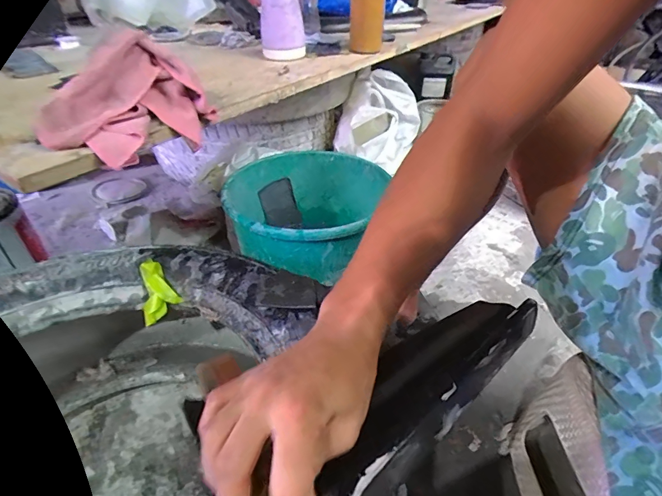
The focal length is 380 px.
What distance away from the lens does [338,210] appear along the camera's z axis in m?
0.776

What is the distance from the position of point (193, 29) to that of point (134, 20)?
0.454m

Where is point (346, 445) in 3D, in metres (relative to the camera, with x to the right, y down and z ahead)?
(0.011, 0.134, 0.260)

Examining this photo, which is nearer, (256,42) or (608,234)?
(608,234)

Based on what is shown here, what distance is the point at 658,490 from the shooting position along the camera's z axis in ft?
0.986

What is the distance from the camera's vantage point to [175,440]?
21.52 inches

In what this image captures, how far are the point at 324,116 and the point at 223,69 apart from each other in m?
0.462

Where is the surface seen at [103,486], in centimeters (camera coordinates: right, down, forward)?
(-29.5, 31.1, 49.9)

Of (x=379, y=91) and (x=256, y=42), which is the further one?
(x=379, y=91)

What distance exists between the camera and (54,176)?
40.5cm

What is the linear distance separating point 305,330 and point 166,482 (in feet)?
0.982

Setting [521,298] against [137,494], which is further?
[521,298]

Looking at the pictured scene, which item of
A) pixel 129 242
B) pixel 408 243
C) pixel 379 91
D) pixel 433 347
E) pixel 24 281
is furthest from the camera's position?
pixel 379 91

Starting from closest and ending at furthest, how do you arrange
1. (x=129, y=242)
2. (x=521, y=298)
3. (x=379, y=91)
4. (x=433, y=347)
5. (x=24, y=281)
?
1. (x=433, y=347)
2. (x=24, y=281)
3. (x=521, y=298)
4. (x=129, y=242)
5. (x=379, y=91)

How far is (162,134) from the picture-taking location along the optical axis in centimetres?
47.9

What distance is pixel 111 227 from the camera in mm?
944

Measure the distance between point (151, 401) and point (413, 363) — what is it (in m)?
0.447

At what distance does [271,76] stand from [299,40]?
140 millimetres

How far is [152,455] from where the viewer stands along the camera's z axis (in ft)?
1.736

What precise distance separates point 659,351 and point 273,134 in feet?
3.064

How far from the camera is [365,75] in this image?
1.026m

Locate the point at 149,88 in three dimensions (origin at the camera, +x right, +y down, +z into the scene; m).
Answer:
(-0.227, -0.200, 0.480)

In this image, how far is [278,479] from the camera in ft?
0.717
